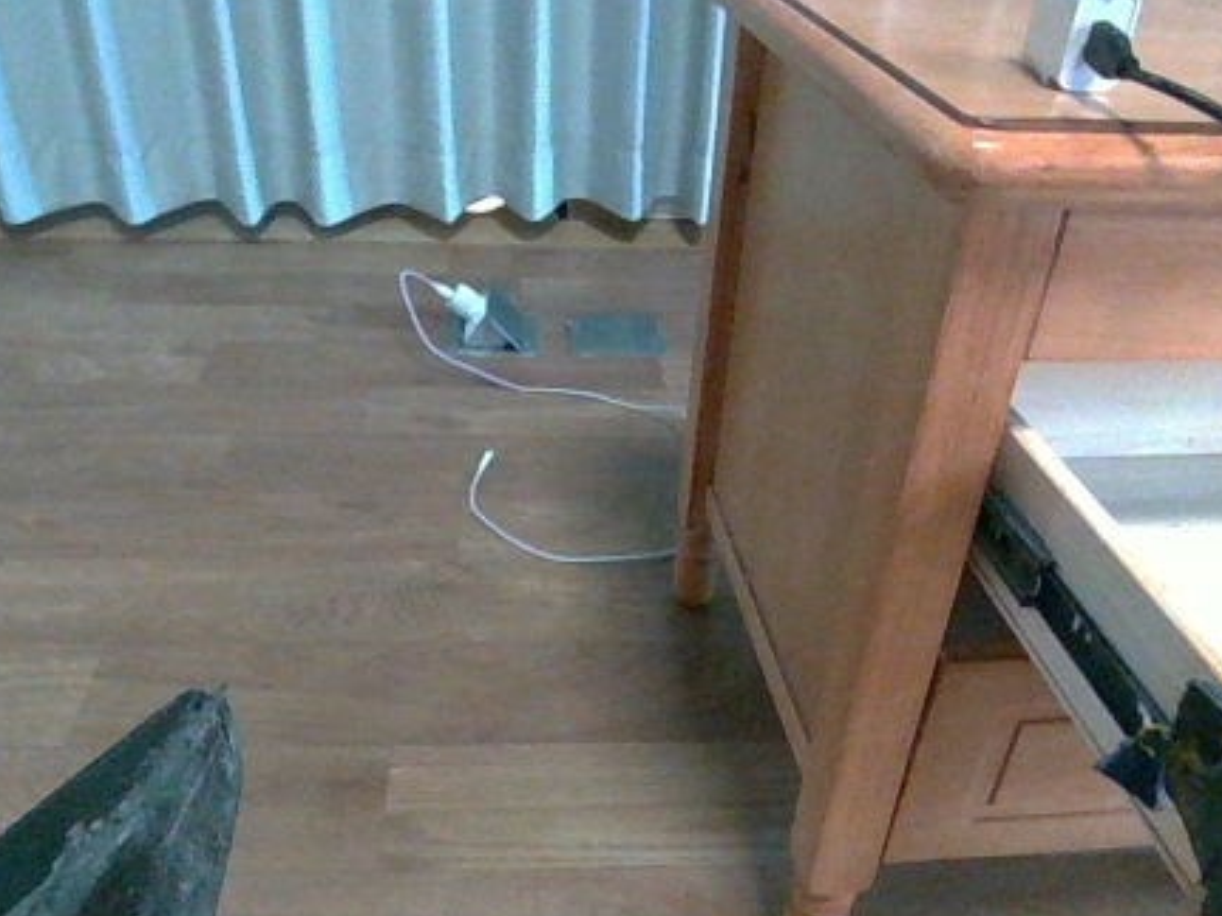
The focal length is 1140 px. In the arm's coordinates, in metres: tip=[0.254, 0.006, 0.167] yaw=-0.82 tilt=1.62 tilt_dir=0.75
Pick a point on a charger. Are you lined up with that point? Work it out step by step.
Charger: pixel (1078, 26)
Where the gripper would land if lowered straight down: below the image
Gap right in the image: about 0.174 m
Gap up in the image: about 0.357 m
Image right, in the arm's axes = (cos(yaw), sin(yaw)) = (cos(-0.82), sin(-0.82)) = (0.682, -0.731)
Image up, in the arm's axes = (-sin(yaw), cos(yaw)) = (0.731, 0.682)
Move = gap right * image right + gap up * image up = 0.174 * (0.682, -0.731) + 0.357 * (0.731, 0.682) = (0.380, 0.116) m
New position = tip + move = (0.254, 0.006) + (0.380, 0.116) = (0.634, 0.122) m
Length of the move = sqrt(0.380^2 + 0.116^2) = 0.397 m
Lined up (within 0.02 m)? 0.397 >= 0.02, so no
